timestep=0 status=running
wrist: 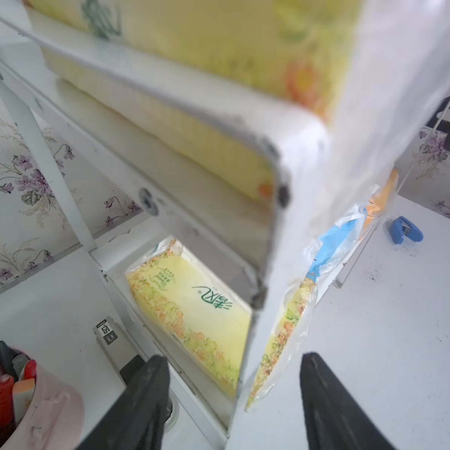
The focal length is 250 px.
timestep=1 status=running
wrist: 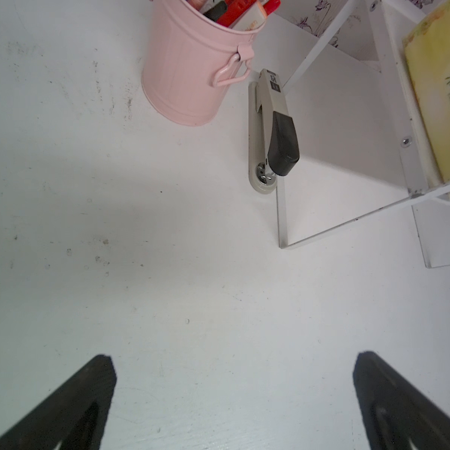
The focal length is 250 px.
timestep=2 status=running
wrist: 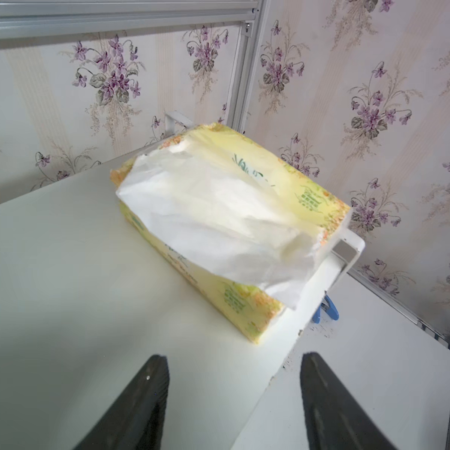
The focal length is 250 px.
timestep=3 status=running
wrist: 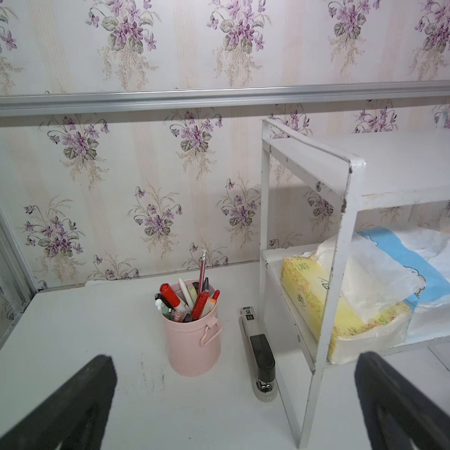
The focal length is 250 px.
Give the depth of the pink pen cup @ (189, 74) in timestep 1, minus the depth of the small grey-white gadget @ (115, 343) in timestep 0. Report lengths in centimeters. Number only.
-8.7
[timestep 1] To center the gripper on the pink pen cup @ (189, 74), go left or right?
left
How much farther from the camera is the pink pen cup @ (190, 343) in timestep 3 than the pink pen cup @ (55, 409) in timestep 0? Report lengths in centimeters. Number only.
14.9
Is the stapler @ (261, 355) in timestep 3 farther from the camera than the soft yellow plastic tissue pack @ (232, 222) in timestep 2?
Yes.
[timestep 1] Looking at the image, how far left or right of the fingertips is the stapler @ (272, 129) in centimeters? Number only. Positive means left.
-4.0
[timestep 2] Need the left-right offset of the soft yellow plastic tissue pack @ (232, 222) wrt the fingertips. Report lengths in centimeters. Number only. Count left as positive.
+0.2
